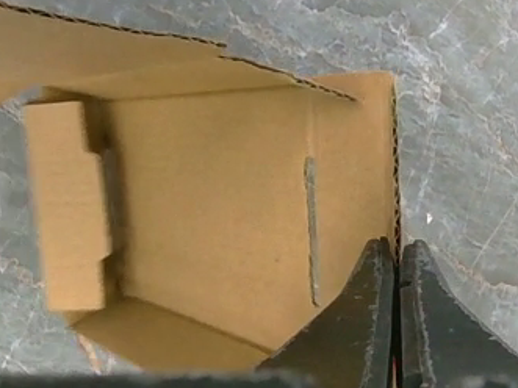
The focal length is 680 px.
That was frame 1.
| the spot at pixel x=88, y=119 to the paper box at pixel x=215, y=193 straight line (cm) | 7.0 |
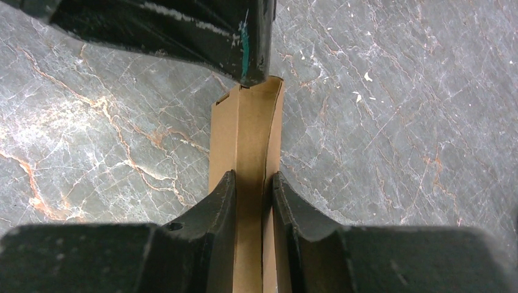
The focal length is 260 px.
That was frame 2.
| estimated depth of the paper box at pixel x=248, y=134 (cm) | 14.3 |
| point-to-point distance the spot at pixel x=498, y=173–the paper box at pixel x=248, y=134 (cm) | 37.1 |
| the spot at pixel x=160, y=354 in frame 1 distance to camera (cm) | 22.3 |
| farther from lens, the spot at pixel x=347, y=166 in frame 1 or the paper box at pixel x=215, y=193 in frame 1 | paper box at pixel x=215, y=193 in frame 1 |
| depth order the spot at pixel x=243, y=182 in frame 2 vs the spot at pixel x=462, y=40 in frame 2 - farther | spot at pixel x=462, y=40 in frame 2 |
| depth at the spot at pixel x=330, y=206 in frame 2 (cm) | 25.9 |
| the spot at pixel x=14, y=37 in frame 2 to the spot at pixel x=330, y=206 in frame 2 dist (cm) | 28.6 |
